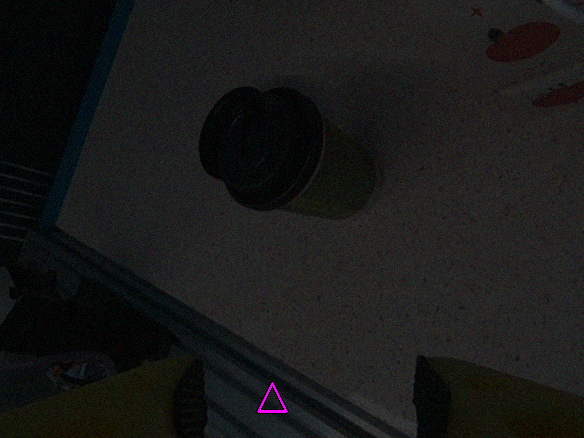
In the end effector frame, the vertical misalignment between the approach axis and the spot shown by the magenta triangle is 11.3 inches down.
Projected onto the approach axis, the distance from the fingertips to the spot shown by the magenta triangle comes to 10.0 inches.
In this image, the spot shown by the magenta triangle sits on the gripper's left.
